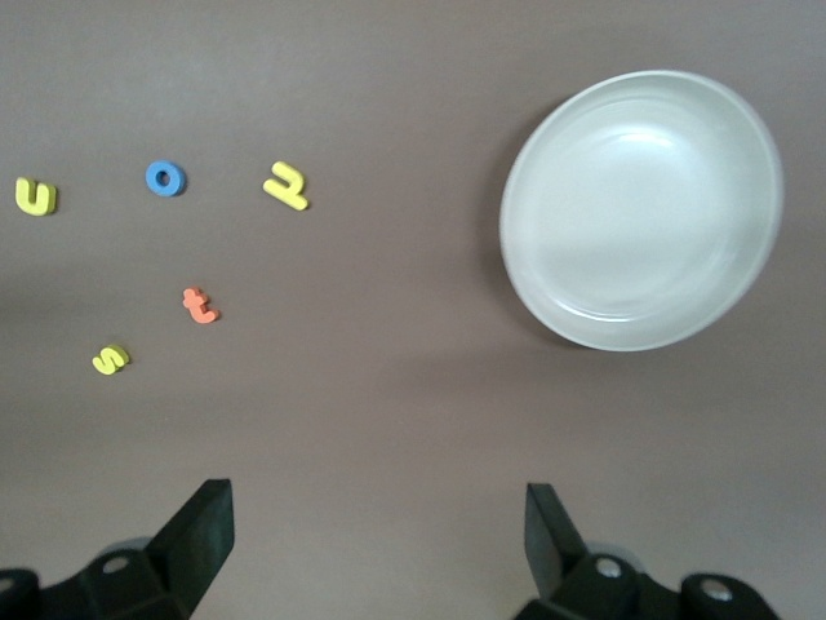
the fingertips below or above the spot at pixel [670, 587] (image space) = above
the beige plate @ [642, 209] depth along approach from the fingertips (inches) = 8.7
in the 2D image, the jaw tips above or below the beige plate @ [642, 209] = below
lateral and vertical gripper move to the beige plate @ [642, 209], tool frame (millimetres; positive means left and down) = -182, -111
